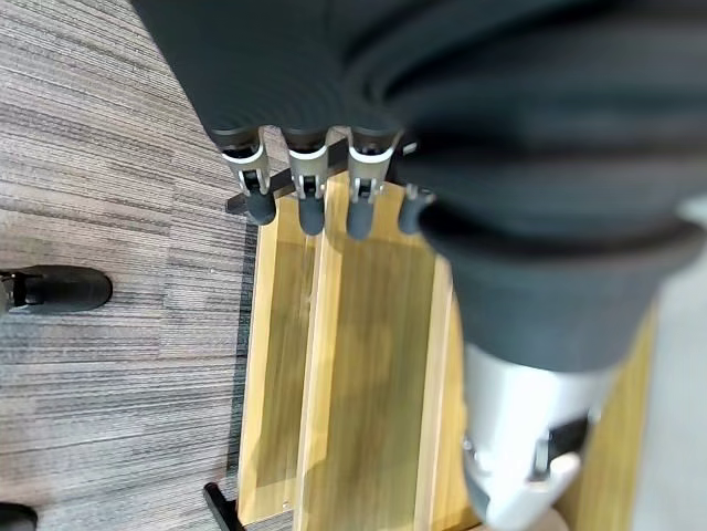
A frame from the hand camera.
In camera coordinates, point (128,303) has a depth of 20.6 inches.
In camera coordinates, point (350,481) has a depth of 16.9 inches.
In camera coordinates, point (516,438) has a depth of 2.5 inches.
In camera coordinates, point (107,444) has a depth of 20.3 inches.
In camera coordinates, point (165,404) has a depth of 22.1 inches.
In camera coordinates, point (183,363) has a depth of 22.6 inches.
